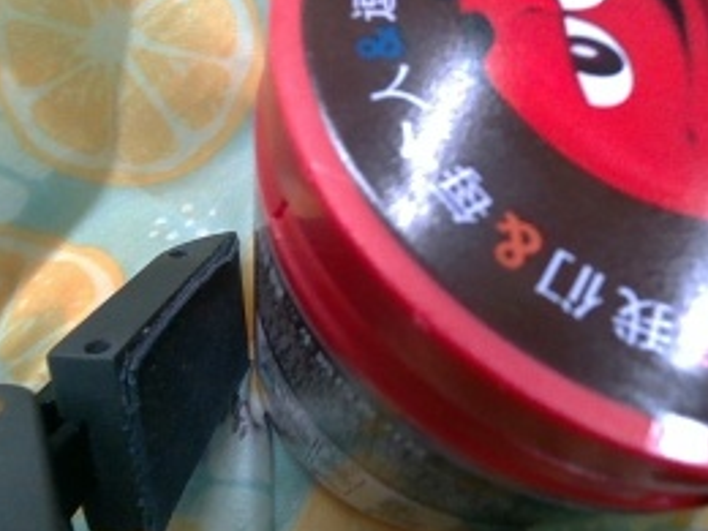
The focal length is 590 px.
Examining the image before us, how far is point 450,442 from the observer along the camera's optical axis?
0.04m

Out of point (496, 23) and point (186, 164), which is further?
point (186, 164)

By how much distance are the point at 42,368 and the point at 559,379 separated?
82mm

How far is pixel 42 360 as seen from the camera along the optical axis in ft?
0.30

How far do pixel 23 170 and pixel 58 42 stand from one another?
0.02 m

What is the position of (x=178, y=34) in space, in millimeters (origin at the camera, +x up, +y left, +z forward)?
(39, 29, 102)

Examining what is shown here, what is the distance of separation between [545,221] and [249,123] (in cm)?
8.3

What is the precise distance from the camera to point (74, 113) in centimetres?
10.3

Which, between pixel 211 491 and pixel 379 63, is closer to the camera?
pixel 379 63

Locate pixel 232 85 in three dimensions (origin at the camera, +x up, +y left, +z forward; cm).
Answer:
(3.2, 2.1, 10.7)

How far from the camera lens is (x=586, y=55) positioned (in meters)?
0.04

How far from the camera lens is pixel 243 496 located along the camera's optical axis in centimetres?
8.9

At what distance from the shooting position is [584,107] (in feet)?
0.13

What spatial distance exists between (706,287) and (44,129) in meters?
0.10

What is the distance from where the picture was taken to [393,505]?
0.07 meters

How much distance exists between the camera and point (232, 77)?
10.6 cm

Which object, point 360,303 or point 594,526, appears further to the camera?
point 594,526

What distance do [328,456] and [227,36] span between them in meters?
0.07

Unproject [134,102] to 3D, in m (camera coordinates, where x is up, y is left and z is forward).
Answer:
(0.027, 0.036, 0.102)

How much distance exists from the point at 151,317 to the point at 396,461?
3.0 cm

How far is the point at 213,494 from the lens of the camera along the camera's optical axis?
0.284 ft
